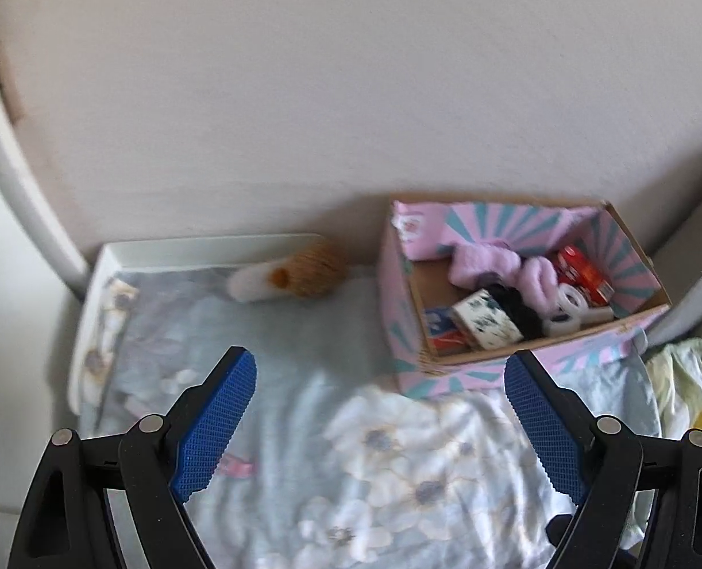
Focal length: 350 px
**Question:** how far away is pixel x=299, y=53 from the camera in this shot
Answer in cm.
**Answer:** Around 20cm.

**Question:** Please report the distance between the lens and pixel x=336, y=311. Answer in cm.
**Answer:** The depth is 35cm.

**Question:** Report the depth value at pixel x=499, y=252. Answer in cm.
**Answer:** Close to 35cm.

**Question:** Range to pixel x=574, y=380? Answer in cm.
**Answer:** Somewhere near 33cm.

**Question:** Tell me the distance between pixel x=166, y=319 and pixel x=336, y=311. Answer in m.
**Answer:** Looks like 0.18m.

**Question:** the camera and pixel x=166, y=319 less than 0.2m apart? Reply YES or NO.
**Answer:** NO

